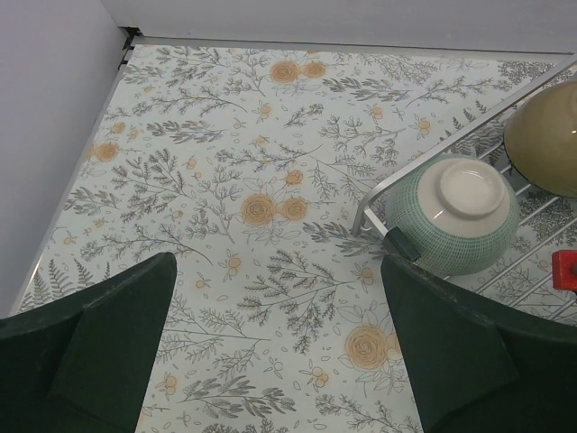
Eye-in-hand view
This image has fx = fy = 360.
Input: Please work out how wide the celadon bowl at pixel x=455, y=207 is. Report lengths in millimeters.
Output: Just about 85 millimeters.
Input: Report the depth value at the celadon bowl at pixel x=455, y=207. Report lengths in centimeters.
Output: Roughly 26.6 centimeters from the viewpoint.
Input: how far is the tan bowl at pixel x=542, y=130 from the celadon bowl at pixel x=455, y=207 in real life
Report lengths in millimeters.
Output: approx 123 millimeters
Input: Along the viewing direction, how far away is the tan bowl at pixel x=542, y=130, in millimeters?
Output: About 304 millimeters from the camera.
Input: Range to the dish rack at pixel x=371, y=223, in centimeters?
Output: The depth is 30.8 centimeters.
